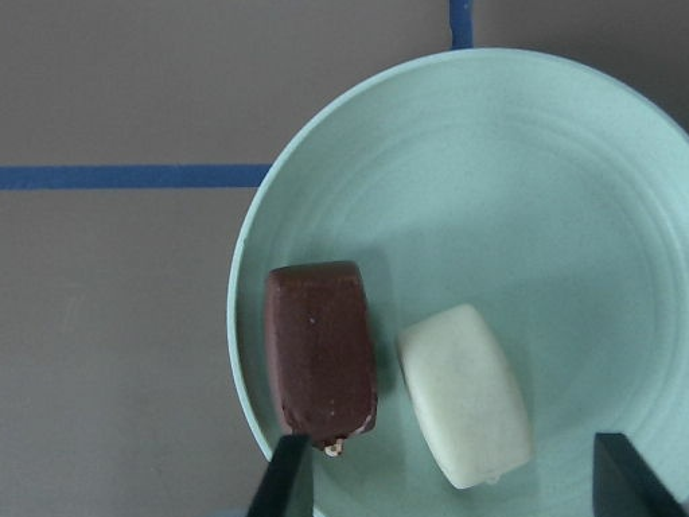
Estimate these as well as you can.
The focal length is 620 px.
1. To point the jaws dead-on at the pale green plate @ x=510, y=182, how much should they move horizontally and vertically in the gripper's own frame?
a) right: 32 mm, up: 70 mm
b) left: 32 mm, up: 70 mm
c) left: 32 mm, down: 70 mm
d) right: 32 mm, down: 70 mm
a
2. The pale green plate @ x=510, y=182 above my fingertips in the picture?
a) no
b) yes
b
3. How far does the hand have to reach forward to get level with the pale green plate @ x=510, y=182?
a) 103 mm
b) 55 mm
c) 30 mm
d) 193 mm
a
